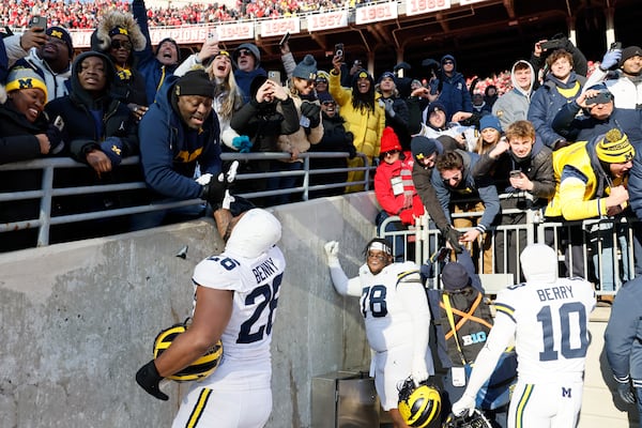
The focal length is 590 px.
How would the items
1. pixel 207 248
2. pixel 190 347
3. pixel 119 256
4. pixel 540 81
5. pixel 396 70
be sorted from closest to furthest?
1. pixel 190 347
2. pixel 119 256
3. pixel 207 248
4. pixel 540 81
5. pixel 396 70

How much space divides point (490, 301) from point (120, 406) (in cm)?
414

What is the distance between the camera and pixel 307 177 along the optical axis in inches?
255

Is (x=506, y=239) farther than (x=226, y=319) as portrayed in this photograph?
Yes

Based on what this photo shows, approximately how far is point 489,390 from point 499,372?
0.19 meters

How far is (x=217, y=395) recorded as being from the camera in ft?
10.0

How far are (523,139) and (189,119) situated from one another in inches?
140

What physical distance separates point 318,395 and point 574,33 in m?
20.7

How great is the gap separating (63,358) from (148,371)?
40.2 inches

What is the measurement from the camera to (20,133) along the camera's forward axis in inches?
137

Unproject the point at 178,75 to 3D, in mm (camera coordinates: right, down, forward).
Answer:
(-1385, -1344, 5746)

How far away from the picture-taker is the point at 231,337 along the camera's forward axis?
3123mm

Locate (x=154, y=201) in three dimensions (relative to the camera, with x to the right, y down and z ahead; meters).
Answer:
(-1.25, -0.09, 4.46)

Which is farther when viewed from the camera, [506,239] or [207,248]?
[506,239]

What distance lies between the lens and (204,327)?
284 centimetres

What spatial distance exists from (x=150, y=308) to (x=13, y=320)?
1.08m

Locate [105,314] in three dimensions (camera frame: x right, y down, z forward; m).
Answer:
(-1.42, 0.66, 3.90)

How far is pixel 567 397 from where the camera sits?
178 inches

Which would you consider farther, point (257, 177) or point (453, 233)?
point (453, 233)

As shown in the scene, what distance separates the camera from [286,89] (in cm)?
546

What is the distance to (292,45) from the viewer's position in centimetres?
2950

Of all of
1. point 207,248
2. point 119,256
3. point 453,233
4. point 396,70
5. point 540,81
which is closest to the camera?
point 119,256

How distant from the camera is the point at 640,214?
5.19 m
